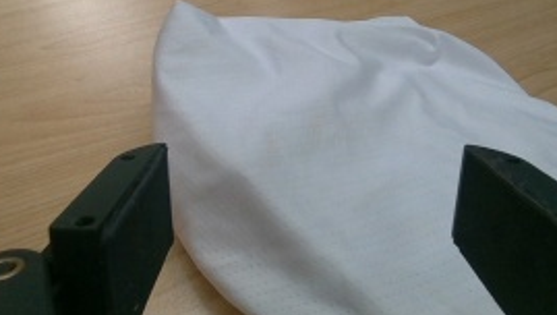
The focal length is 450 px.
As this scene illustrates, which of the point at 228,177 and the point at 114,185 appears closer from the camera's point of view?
the point at 114,185

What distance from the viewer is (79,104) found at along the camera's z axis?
0.23 meters

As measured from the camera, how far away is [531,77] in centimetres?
27.5

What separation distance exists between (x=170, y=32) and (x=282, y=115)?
6.7cm

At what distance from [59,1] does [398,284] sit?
27.1 centimetres

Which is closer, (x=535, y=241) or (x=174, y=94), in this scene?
(x=535, y=241)

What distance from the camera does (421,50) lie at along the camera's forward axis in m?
0.23

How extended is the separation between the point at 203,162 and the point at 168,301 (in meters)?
0.05

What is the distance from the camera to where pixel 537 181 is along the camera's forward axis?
0.08 metres

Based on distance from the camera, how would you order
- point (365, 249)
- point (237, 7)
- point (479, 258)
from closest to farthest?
point (479, 258) → point (365, 249) → point (237, 7)

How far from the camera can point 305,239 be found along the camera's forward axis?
0.14 metres

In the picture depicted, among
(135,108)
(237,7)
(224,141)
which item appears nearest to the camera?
(224,141)

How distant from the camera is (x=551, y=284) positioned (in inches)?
2.78

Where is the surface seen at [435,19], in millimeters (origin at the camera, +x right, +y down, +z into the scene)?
(109, -96, 309)

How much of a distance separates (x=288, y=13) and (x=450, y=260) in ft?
0.68

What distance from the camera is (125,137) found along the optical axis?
0.699ft

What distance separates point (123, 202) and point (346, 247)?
85 millimetres

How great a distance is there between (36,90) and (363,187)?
0.18m

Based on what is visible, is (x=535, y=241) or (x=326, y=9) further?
(x=326, y=9)

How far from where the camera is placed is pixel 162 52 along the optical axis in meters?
0.19

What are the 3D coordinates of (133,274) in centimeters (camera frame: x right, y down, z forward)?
(-2.5, 2.0, 7.7)

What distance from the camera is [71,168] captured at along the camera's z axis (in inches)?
7.79

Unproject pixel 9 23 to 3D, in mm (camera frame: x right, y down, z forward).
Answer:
(-162, -81, 264)
